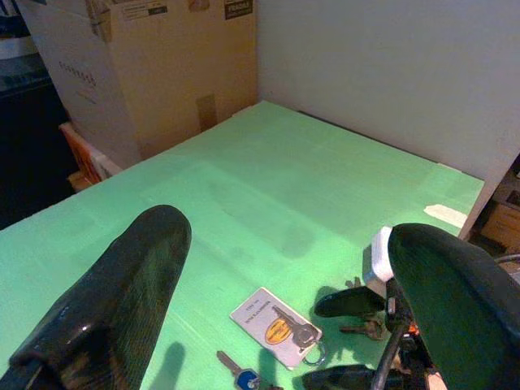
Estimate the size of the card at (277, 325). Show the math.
Actual size ≈ 8.2 cm
Edge pixels: (247, 299), (308, 352)
Size in the image = √((308 - 247)² + (352 - 299)²) = 81 px
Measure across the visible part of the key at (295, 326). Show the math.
Actual size ≈ 5.3 cm
Edge pixels: (274, 305), (312, 343)
Size in the image = √((312 - 274)² + (343 - 305)²) = 54 px
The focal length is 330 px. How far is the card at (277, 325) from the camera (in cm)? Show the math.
Depth = focal length · actual size / size in the image = 330 · 8.2 / 81 = 33.4 cm
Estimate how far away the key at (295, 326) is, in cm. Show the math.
Depth = focal length · actual size / size in the image = 330 · 5.3 / 54 = 32.4 cm
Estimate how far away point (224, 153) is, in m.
0.576
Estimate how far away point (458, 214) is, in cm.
46.6
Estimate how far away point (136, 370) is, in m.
0.070
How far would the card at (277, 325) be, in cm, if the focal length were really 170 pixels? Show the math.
Depth = focal length · actual size / size in the image = 170 · 8.2 / 81 = 17.2 cm
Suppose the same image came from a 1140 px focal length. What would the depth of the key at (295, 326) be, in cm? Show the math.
Depth = focal length · actual size / size in the image = 1140 · 5.3 / 54 = 111.9 cm
